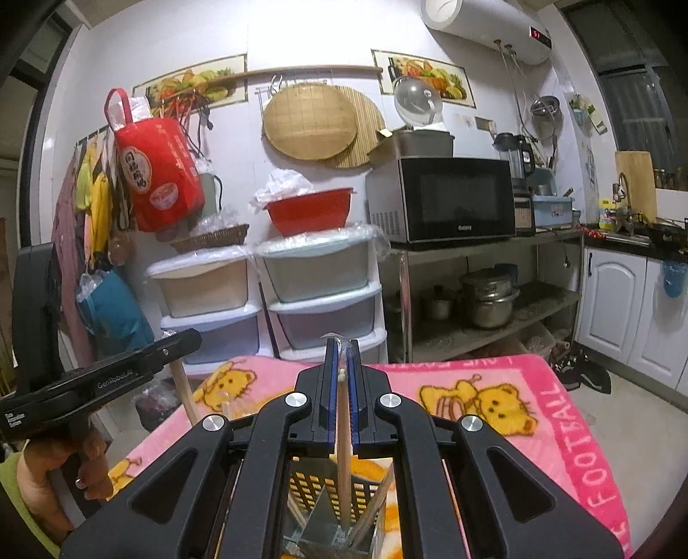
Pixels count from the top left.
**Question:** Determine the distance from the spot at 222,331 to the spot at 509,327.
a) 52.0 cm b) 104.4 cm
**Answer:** b

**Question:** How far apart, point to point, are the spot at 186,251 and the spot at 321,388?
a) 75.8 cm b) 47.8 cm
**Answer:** a

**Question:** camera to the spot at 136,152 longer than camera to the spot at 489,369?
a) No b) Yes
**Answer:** b

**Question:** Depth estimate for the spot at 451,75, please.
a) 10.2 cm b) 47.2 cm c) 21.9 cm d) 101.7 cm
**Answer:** d

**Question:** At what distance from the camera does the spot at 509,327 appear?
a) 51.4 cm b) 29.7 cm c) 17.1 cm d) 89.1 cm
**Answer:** d

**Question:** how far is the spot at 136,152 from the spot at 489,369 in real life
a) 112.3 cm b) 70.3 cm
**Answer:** a

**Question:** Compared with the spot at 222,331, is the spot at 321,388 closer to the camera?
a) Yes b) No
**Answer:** a

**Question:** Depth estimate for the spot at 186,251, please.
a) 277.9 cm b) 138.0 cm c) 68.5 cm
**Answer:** c

